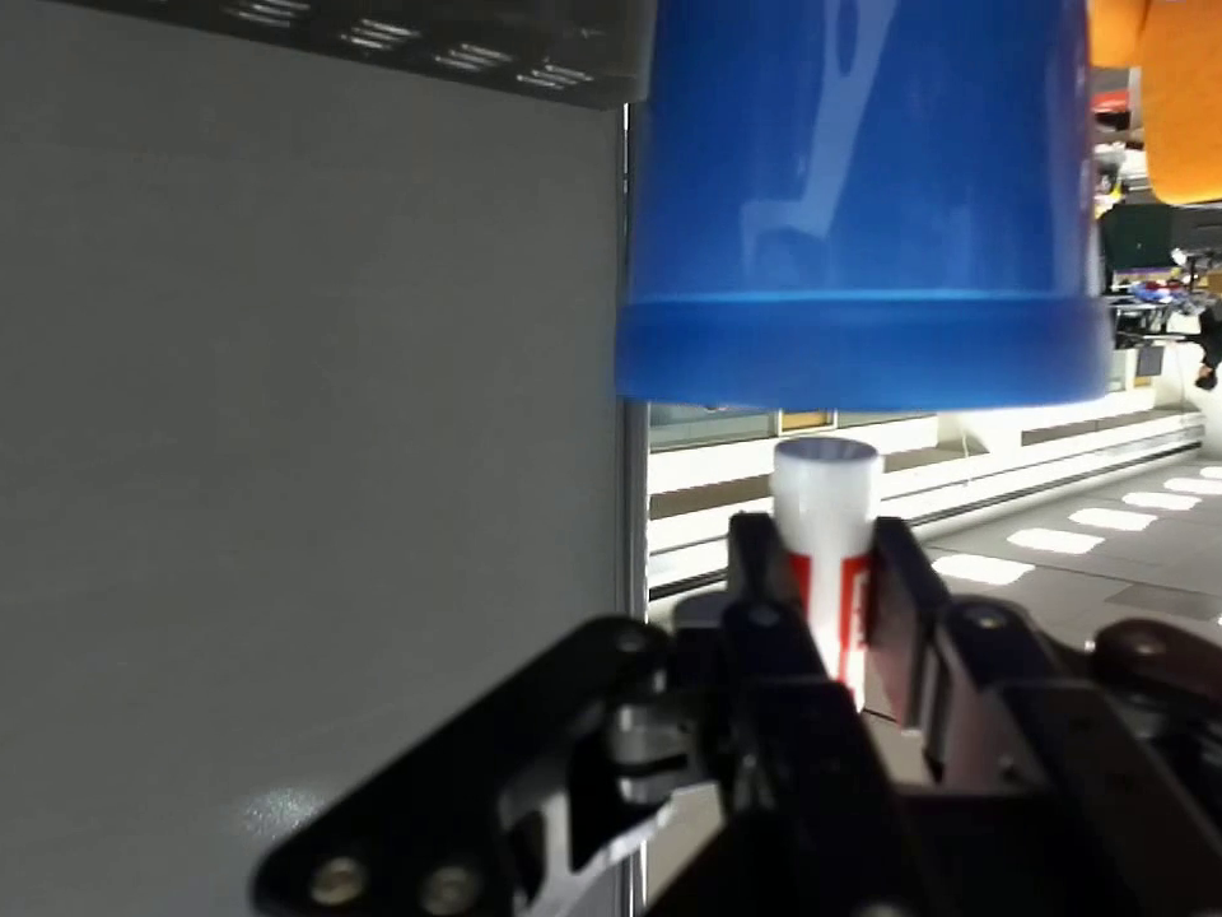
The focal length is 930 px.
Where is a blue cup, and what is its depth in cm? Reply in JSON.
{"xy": [857, 233], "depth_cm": 13.4}
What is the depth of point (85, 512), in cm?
44.8
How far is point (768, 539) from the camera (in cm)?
15.6
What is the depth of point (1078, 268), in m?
0.145
